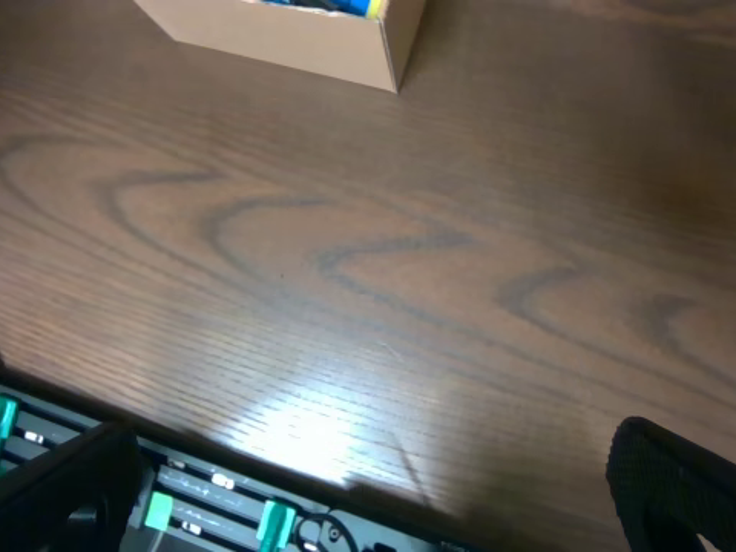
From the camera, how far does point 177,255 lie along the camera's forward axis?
39.2 centimetres

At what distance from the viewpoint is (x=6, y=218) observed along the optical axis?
41.5 cm

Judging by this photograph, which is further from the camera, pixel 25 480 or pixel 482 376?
pixel 482 376

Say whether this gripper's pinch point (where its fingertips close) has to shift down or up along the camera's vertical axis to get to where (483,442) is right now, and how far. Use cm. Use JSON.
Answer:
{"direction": "down", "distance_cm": 8.3}

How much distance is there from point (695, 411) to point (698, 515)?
32.5 cm

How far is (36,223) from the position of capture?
41.1cm

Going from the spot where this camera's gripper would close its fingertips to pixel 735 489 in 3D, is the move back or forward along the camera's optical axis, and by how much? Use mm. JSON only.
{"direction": "back", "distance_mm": 30}

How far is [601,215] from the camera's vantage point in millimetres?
348

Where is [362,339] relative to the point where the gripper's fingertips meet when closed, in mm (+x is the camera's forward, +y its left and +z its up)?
(273, 4, -12)

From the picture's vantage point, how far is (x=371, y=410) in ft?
1.195

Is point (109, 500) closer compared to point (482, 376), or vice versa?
point (109, 500)

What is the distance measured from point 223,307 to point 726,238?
36.3 centimetres

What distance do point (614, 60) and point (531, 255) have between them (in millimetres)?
151

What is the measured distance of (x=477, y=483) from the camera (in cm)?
35.2

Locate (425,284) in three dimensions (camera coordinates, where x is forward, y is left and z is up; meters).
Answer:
(0.363, -0.042, -0.006)

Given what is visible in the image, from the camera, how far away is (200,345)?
38.5 centimetres

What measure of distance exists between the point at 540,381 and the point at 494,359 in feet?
0.114

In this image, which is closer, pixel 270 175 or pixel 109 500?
pixel 109 500

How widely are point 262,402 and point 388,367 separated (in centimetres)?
9.9

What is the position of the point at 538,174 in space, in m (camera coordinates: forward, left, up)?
(0.355, -0.122, 0.073)

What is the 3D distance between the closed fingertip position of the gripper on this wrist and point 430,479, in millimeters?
288

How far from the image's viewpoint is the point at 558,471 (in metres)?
0.344

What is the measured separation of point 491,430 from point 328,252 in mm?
174

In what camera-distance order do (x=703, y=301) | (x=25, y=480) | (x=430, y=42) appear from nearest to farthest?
(x=25, y=480) → (x=703, y=301) → (x=430, y=42)

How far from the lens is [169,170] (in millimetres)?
396

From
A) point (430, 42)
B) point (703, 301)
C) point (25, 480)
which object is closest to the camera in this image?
point (25, 480)

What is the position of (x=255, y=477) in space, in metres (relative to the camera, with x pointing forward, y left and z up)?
(0.359, 0.081, -0.146)
